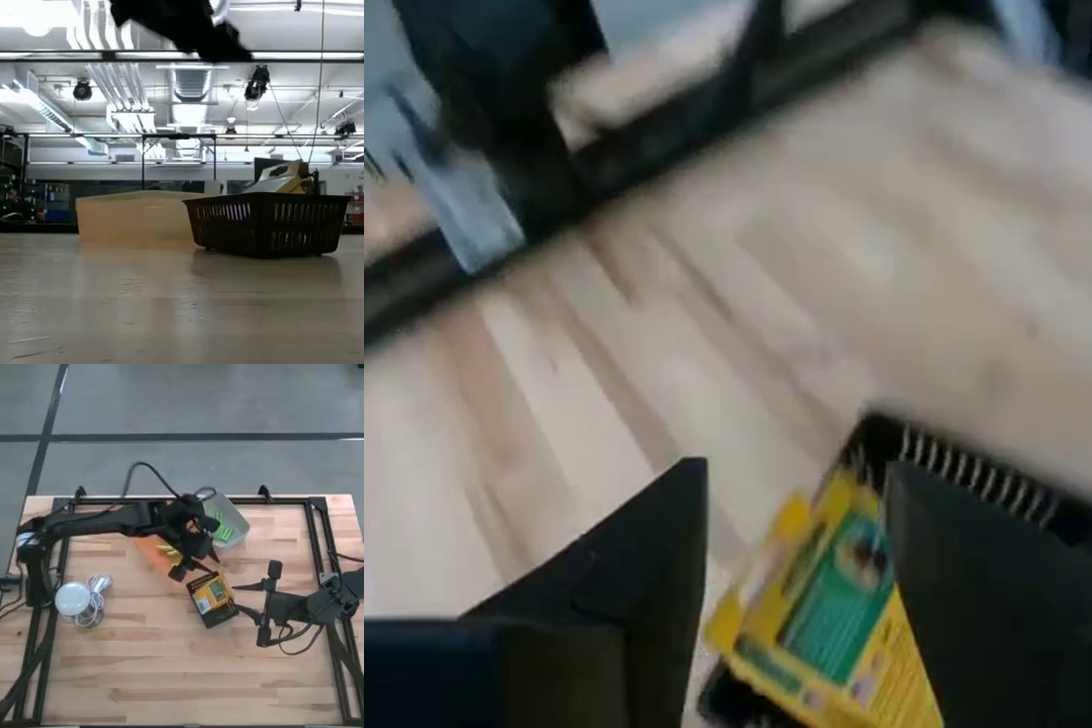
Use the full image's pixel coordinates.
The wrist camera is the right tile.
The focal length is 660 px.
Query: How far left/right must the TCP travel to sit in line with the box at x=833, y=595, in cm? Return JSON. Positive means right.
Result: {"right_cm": 2.8}
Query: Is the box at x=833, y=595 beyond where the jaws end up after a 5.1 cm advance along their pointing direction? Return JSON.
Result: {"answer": true}
